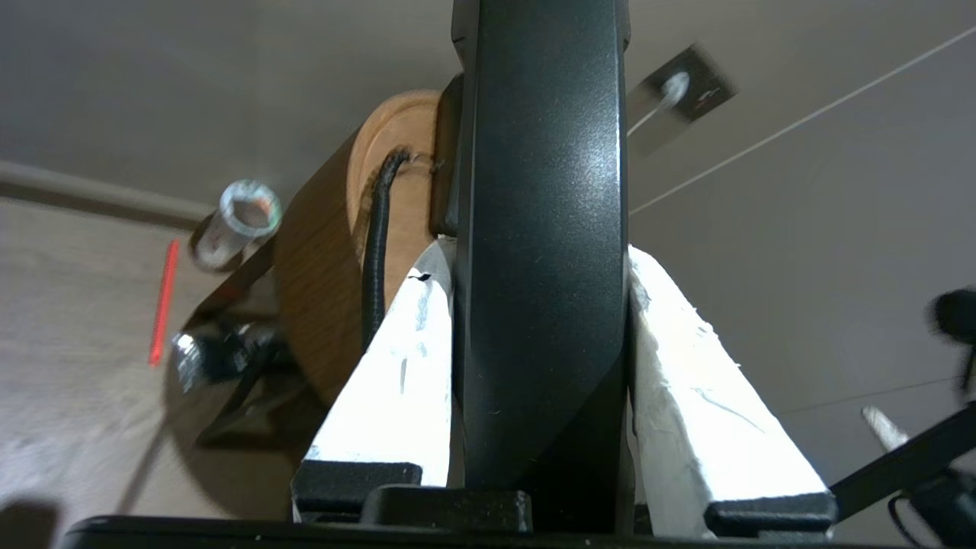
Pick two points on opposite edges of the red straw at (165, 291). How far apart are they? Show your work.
Actual size ≈ 23.5 cm
Edge pixels: (153, 367), (174, 239)
Apparent size = √((174 − 153)² + (367 − 239)²) = 130 px
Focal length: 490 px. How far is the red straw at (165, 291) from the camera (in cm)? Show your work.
Distance from the camera = focal length × actual size / apparent size = 490 × 23.5 / 130 = 88.6 cm
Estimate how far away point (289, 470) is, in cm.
89.7
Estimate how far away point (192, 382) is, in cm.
83.3
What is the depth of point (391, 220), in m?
0.461
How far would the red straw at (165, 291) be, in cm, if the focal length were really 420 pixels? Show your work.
Distance from the camera = focal length × actual size / apparent size = 420 × 23.5 / 130 = 75.9 cm
